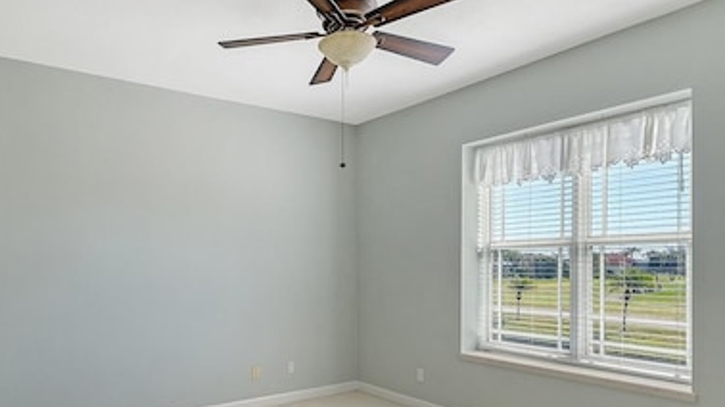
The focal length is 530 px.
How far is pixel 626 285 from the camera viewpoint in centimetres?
373

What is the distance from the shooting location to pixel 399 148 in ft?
16.8

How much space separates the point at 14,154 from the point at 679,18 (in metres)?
4.28

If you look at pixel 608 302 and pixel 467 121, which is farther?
pixel 467 121

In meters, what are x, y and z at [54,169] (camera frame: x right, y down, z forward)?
(-2.26, -0.25, 3.58)

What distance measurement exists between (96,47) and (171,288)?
1.92m

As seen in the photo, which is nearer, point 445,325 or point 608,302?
point 608,302

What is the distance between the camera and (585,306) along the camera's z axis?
154 inches

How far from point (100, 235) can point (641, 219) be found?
3751mm

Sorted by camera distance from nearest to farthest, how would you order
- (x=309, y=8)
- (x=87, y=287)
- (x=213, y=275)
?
(x=309, y=8) → (x=87, y=287) → (x=213, y=275)

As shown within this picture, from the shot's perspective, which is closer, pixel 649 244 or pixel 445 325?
pixel 649 244

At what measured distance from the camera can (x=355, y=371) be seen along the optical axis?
5384 mm

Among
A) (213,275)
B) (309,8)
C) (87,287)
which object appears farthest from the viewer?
(213,275)

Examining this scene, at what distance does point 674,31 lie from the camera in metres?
3.49

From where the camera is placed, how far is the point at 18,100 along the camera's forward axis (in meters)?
3.46

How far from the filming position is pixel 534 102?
13.6ft

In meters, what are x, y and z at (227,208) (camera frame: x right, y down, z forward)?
(-1.22, 0.05, 4.56)

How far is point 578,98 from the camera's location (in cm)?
389

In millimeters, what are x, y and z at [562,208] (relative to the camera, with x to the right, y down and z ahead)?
(1414, 57, 4127)

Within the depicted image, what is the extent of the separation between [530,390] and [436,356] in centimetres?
89

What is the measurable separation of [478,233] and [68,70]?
350cm

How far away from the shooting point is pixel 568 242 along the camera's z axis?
13.3ft

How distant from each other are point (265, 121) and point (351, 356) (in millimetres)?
2511
